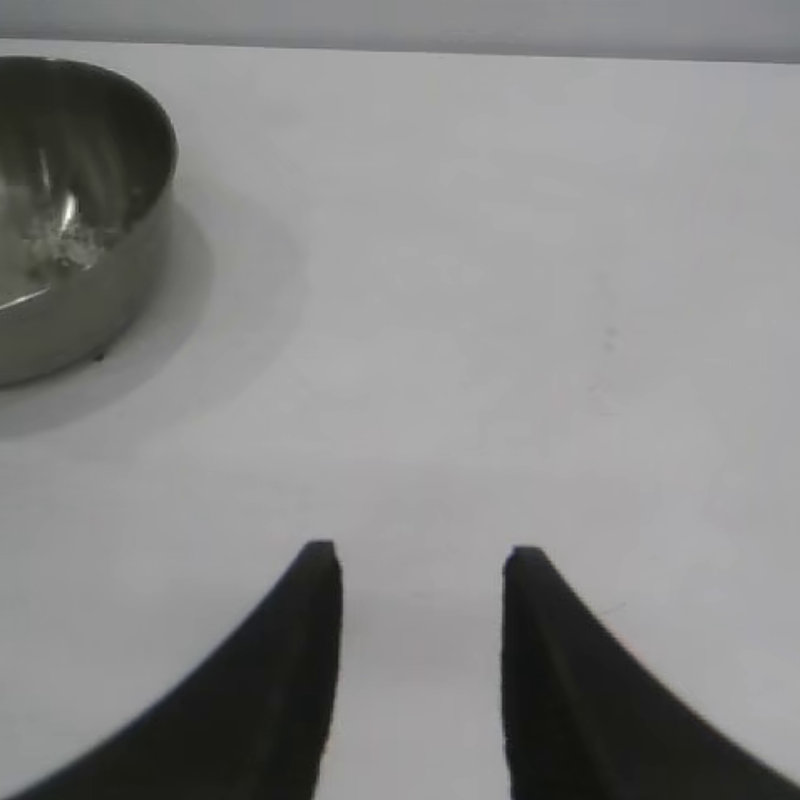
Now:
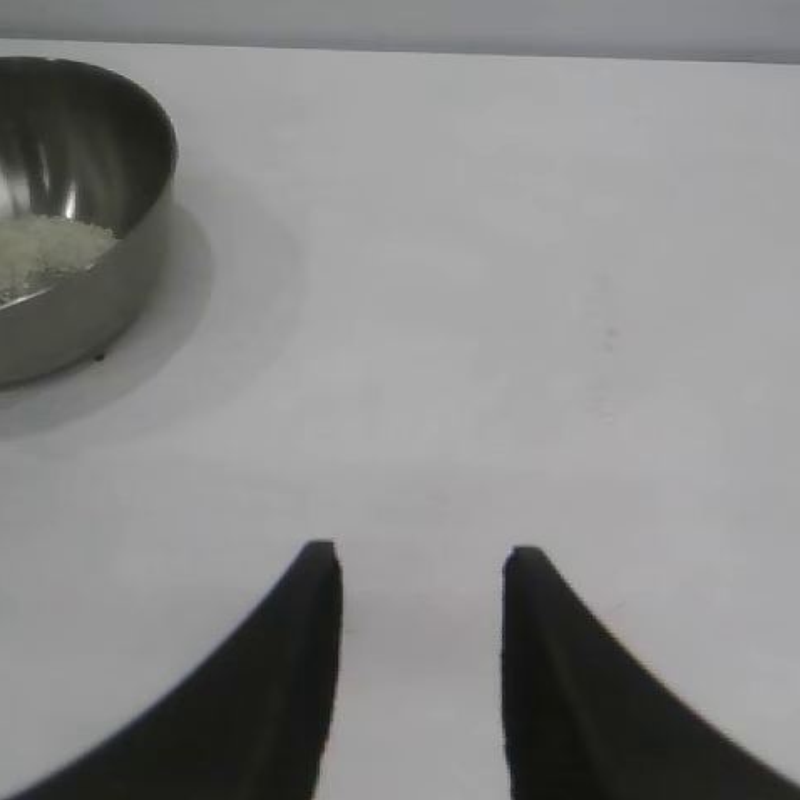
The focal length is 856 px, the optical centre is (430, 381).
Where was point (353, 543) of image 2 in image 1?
[353, 542]
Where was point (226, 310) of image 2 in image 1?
[226, 310]
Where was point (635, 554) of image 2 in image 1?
[634, 554]
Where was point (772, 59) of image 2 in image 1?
[772, 60]
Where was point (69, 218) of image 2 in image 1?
[70, 220]
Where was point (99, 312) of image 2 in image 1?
[99, 312]
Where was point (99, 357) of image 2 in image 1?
[99, 357]
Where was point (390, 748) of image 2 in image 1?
[389, 748]
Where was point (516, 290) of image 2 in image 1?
[516, 290]
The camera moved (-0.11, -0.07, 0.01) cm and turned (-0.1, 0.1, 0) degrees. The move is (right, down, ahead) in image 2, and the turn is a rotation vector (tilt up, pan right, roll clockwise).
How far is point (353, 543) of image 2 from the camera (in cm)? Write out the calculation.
In image 1: (353, 542)
Lens distortion: small
Corrected for the turn = (353, 542) rotated by (0.1, -0.1, 0) degrees = (352, 540)
Parallax in y = 540 - 543 = -3 px, too small to triangulate
Depth by eye ~ 37.1 cm
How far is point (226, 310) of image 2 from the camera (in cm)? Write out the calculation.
In image 1: (226, 310)
Lens distortion: small
Corrected for the turn = (226, 310) rotated by (0.1, -0.1, 0) degrees = (224, 308)
Parallax in x = 224 - 226 = -2 px, too small to triangulate
Depth by eye ~ 46.5 cm
